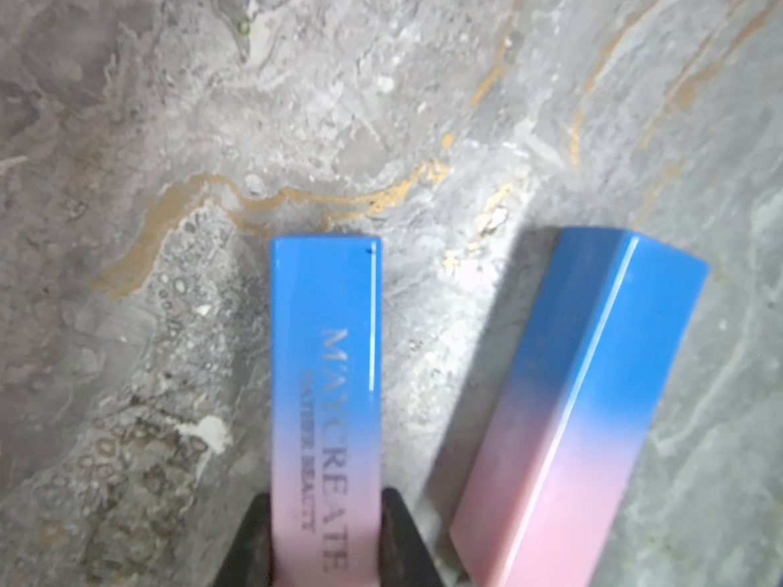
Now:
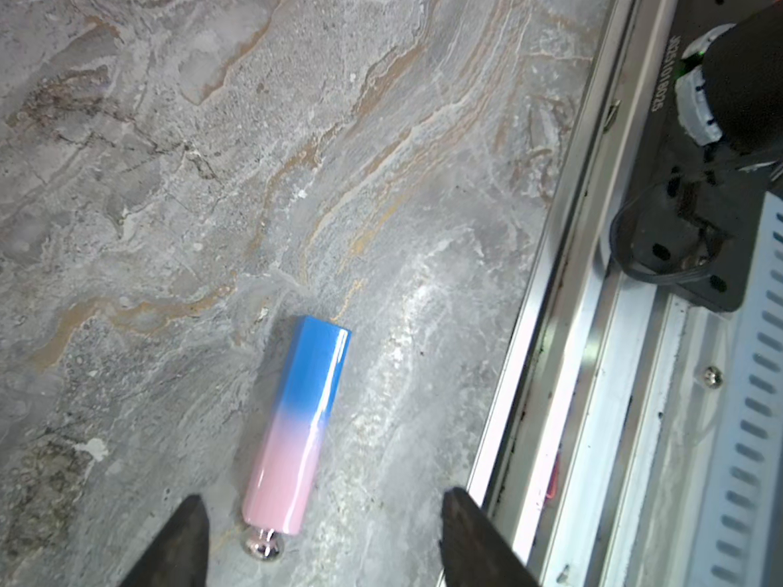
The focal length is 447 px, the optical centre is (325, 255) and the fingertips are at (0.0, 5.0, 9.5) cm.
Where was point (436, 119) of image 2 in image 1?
out of view
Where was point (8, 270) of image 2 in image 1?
[50, 117]
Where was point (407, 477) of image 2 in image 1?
[713, 509]
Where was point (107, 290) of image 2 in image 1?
[224, 161]
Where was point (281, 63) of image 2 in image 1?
out of view
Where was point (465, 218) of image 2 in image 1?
out of view
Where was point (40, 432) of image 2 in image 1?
[122, 402]
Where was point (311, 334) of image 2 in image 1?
[636, 265]
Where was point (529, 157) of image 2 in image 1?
out of view
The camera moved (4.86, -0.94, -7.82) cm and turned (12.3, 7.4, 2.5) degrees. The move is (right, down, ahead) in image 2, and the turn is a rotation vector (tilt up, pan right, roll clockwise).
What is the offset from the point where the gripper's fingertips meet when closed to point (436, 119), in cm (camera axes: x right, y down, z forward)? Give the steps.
Match in image 1: out of view, so can't triangulate
Estimated depth ≈ 20.3 cm
Right of the camera ≈ 5.0 cm
Down from the camera ≈ -5.8 cm
From the fingertips = (right, down, depth) - fingertips = (5.0, -5.8, 20.3) - (0.0, 5.0, 9.5) = (5.0, -10.8, 10.8) cm
Between the fingers? no
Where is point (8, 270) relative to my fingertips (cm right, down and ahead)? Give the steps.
Match in image 1: (50, 117)
Lens distortion: small, but non-square pixels can throw off triangulation
Estimated depth ≈ 15.9 cm
Right of the camera = (x - centre x) × depth / focal length = (8 - 325) × 15.9 / 447 = -11.3 cm
Down from the camera = (y - centre y) × depth / focal length = (270 - 255) × 15.9 / 447 = 0.5 cm
From the fingertips = (right, down, depth) - fingertips = (-11.3, 0.5, 15.9) - (0.0, 5.0, 9.5) = (-11.3, -4.5, 6.4) cm
Between the fingers? no
